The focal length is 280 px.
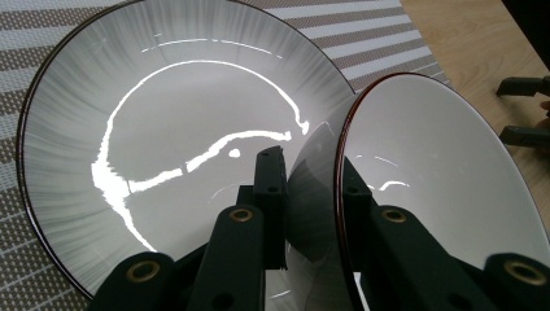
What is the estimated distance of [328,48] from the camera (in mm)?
245

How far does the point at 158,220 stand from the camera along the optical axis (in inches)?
5.48

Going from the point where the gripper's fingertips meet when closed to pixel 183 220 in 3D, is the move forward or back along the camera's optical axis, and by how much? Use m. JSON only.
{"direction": "forward", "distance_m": 0.031}

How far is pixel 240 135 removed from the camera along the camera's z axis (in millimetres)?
173

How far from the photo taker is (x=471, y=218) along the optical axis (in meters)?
0.153

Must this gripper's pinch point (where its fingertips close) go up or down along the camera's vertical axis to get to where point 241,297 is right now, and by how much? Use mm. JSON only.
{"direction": "down", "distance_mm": 17}

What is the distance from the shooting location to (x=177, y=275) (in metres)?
0.062

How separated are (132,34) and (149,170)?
7.1 centimetres

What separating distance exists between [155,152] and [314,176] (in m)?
0.099

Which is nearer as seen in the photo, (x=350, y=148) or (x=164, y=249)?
(x=164, y=249)

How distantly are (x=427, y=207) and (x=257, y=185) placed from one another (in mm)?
128

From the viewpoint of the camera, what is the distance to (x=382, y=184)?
0.168 m

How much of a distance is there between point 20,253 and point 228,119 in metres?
0.114

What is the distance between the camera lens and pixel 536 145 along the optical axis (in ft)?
1.011

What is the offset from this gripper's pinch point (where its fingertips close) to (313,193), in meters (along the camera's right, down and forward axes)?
(0.001, 0.003, -0.033)

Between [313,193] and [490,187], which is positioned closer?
[313,193]

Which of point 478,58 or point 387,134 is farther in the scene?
point 478,58

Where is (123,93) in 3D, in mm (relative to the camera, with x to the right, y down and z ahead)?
(-78, -32, 145)

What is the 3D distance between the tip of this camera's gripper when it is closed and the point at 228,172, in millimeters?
61

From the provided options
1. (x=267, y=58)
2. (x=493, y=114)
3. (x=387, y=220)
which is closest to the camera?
(x=387, y=220)

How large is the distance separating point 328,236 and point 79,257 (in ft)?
0.336

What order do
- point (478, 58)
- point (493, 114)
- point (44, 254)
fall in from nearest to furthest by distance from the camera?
point (44, 254)
point (493, 114)
point (478, 58)

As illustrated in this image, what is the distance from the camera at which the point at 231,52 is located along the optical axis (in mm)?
181

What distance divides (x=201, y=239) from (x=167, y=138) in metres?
0.057

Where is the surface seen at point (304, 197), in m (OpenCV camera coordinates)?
(0.009, 0.013, 0.085)

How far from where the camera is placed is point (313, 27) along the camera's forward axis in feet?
0.805

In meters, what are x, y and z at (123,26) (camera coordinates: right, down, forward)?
(-0.075, -0.064, 0.139)
